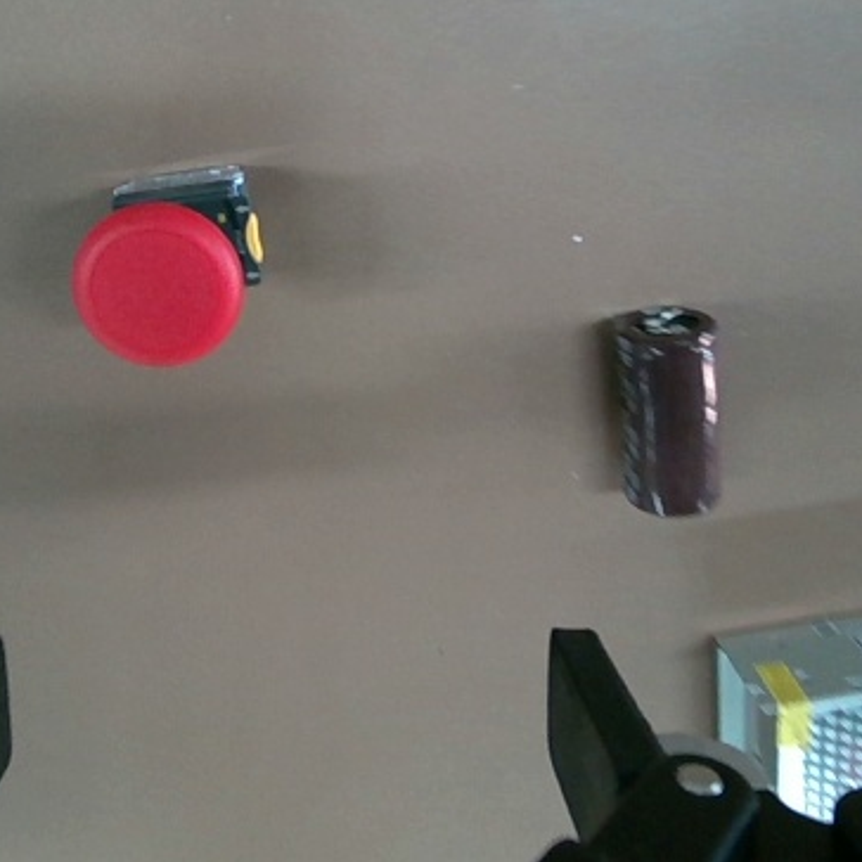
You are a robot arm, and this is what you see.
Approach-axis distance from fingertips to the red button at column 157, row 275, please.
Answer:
0.048 meters
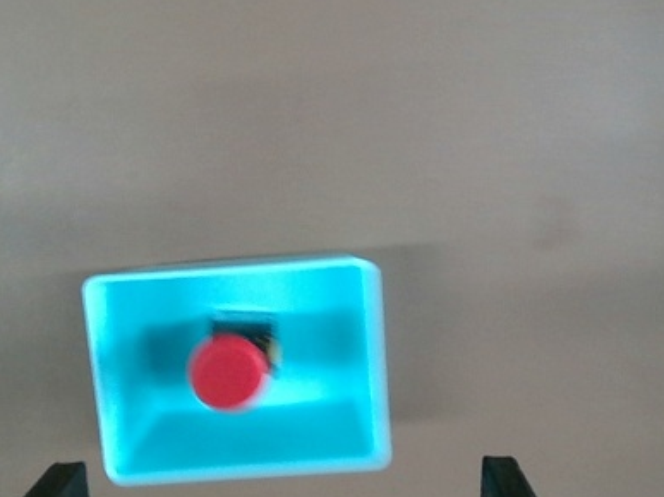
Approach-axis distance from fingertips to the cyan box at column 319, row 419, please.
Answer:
0.218 meters
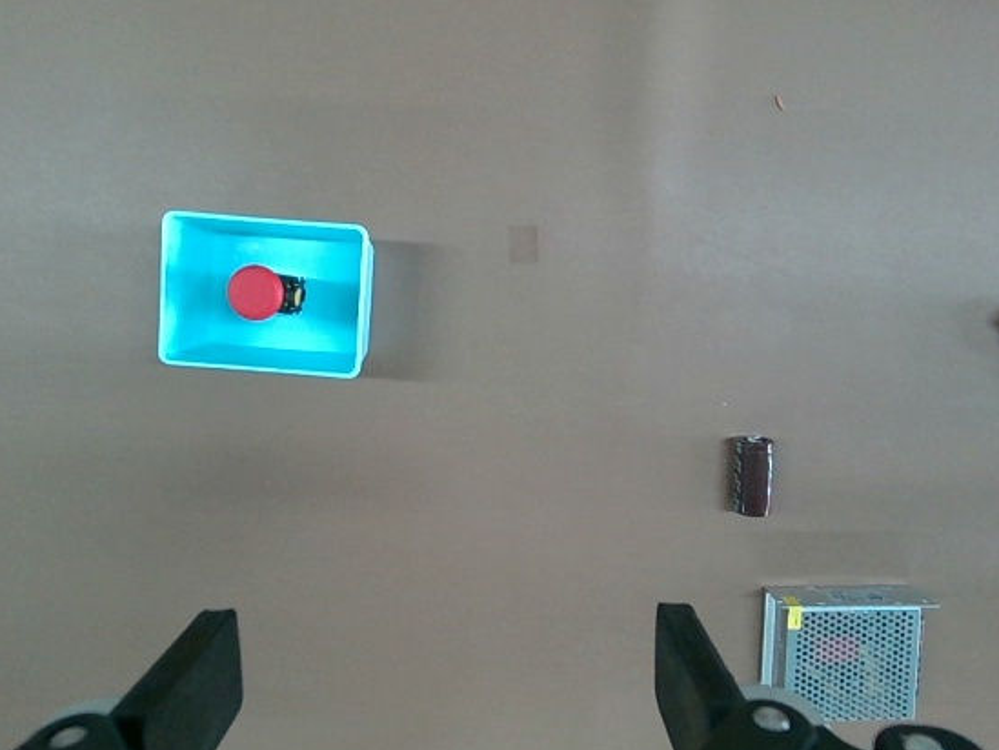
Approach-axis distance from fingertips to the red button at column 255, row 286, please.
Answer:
0.336 meters
